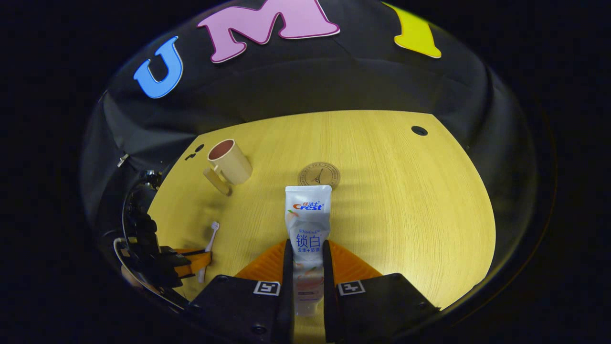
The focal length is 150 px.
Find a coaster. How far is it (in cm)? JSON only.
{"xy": [319, 175], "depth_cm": 35.5}
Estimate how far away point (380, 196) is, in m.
0.285
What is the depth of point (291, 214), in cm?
14.0
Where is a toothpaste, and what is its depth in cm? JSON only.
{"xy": [308, 220], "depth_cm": 13.8}
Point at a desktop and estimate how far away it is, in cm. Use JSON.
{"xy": [405, 200], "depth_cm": 26.1}
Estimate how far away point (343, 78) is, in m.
0.366
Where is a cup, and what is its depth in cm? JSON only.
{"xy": [229, 162], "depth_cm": 32.6}
